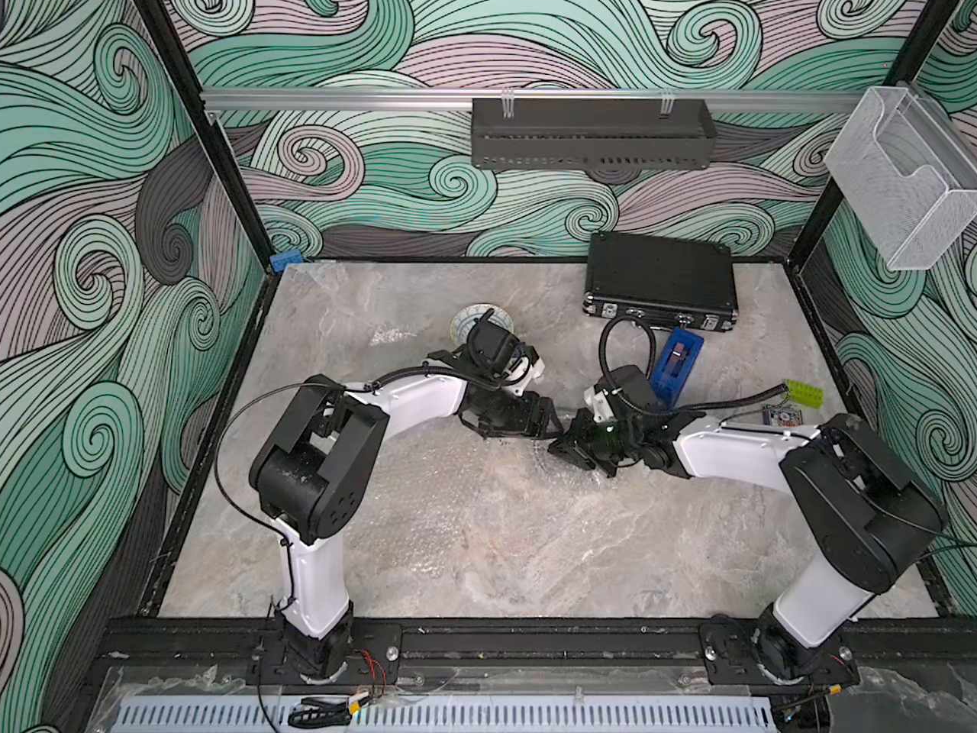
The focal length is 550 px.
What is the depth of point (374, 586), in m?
0.812
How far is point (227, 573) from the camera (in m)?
0.826
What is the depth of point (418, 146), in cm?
107.2
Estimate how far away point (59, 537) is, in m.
0.698
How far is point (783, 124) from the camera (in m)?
1.030
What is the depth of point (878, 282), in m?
1.018
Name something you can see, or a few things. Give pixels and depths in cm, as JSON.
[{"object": "black hard case", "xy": [623, 271], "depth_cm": 116.2}, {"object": "blue corner clip", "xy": [278, 263], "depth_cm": 124.4}, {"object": "white slotted cable duct", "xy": [130, 715], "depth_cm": 70.8}, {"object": "black base rail", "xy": [973, 640], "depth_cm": 76.8}]
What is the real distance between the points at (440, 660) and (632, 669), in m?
0.260
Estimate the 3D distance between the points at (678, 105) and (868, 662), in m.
0.874
